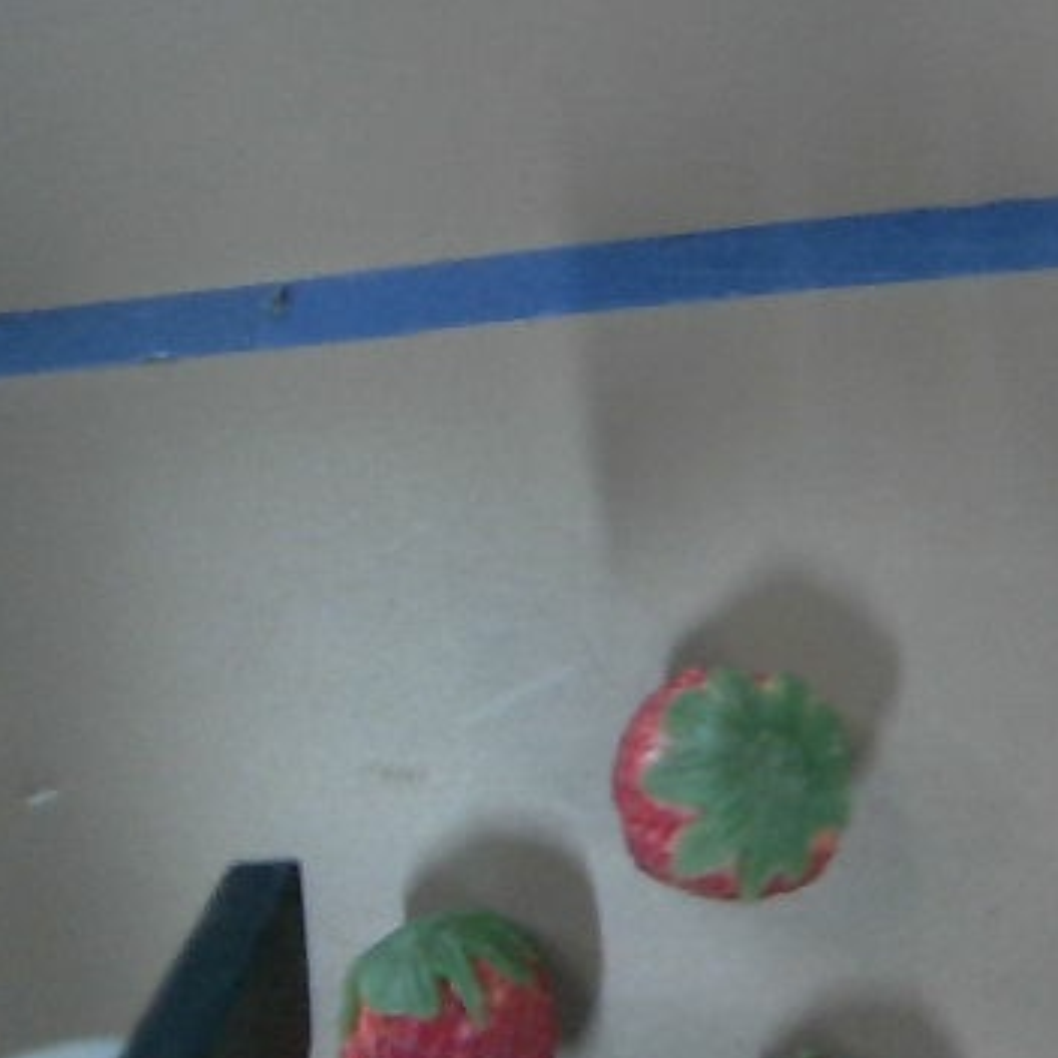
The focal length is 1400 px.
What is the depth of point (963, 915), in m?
0.205
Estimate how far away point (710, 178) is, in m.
0.198
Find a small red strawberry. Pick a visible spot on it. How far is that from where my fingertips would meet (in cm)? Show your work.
Where the fingertips would meet: pixel (720, 889), depth ≈ 16.0 cm
Small red strawberry: pixel (734, 758), depth ≈ 18.0 cm
Ahead = object depth - fingertip depth = 18.0 - 16.0 = 2.0 cm
Right of the fingertips ≈ 0.3 cm
Down from the fingertips ≈ -1.0 cm
Total distance = √(ahead² + right² + down²) = √(2.0² + 0.3² + (-1.0)²) = 2.3 cm
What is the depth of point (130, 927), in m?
0.227
